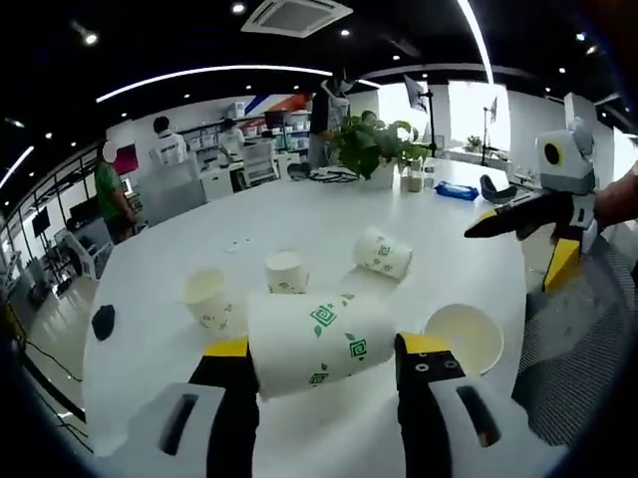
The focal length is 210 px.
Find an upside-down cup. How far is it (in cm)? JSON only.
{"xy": [285, 271], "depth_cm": 24.8}
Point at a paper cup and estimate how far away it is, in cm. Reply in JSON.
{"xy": [317, 341], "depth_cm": 9.4}
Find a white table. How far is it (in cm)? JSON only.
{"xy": [299, 214], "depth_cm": 64.3}
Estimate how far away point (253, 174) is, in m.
2.84
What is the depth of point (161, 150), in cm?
159.4
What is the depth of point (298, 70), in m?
3.44
